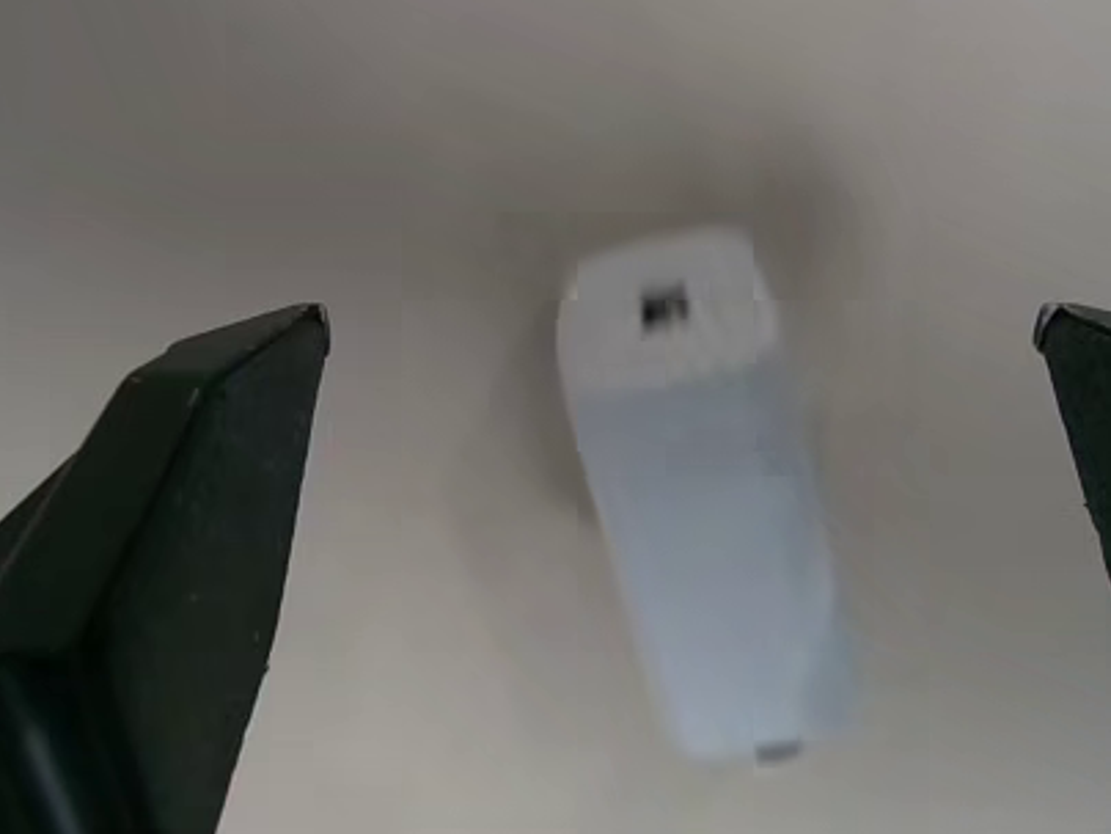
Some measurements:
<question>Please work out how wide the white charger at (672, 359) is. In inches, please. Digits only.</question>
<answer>0.8</answer>
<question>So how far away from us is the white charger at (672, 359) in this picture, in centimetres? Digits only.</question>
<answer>9.9</answer>
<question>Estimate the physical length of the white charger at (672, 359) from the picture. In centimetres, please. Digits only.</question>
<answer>5.6</answer>
